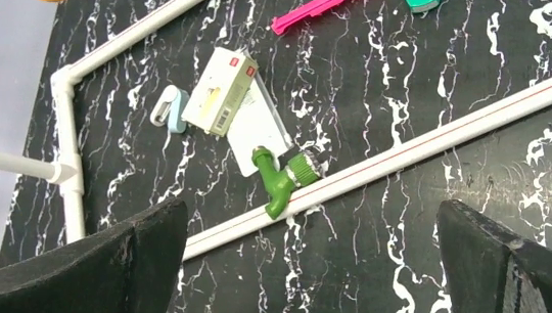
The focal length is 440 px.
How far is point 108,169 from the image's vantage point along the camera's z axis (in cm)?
74.2

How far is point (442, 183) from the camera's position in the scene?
1.537ft

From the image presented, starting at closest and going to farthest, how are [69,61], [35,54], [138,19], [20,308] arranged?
[20,308] → [138,19] → [69,61] → [35,54]

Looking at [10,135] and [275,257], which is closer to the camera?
[275,257]

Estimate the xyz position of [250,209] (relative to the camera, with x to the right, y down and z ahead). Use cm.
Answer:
(-3.1, 6.9, 58.9)

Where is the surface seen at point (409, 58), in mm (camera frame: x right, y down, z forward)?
(162, -118, 519)

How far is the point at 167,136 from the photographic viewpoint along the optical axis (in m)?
0.693

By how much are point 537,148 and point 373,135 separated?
18.0 cm

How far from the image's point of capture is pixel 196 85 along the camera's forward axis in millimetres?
629

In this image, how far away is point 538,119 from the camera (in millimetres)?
431

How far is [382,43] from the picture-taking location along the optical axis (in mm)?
542

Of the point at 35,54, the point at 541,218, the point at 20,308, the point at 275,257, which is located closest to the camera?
the point at 20,308

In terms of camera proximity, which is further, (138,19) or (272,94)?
(138,19)

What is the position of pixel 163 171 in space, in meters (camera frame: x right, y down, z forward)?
(-0.164, 0.022, 0.682)

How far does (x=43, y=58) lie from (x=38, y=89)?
0.202ft

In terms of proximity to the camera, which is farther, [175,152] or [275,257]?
[175,152]

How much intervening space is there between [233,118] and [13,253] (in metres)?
0.480

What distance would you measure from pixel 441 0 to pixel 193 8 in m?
0.394

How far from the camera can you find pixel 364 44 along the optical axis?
0.555m

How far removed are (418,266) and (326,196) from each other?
5.10 inches

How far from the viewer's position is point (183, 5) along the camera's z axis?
0.721 metres

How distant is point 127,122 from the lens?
0.745 meters

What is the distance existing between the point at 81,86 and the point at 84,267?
80.5cm
